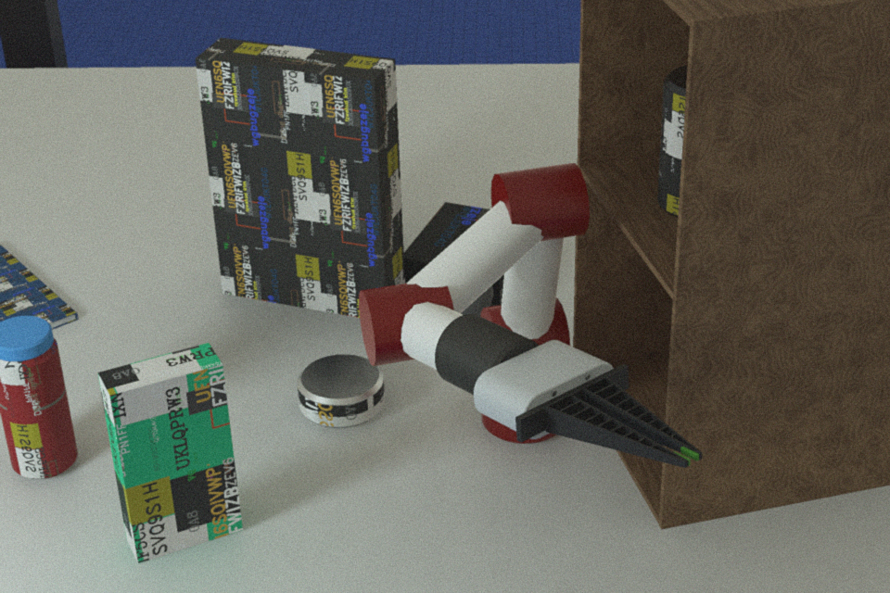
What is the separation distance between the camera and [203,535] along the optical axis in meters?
1.365

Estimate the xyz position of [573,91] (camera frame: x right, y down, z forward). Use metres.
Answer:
(0.179, -0.286, 2.163)

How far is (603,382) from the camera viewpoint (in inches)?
45.66

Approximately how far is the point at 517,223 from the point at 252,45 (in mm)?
438

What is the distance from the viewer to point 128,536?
1360mm

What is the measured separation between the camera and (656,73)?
1412 millimetres

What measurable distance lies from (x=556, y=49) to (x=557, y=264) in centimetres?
339.0

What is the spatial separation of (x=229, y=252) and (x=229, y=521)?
0.408m

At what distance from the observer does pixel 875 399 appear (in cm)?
135.6

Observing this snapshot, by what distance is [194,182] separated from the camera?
195.5cm

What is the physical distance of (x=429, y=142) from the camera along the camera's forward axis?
2.038 m

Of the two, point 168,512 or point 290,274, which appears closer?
point 168,512

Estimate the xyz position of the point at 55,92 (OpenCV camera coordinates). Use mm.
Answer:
(-553, -290, 2203)

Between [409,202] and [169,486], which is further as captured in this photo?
[409,202]

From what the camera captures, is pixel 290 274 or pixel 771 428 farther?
pixel 290 274

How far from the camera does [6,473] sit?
146.1cm

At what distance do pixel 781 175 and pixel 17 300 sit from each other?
35.13 inches

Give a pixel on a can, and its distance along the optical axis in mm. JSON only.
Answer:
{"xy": [340, 391], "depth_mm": 1501}
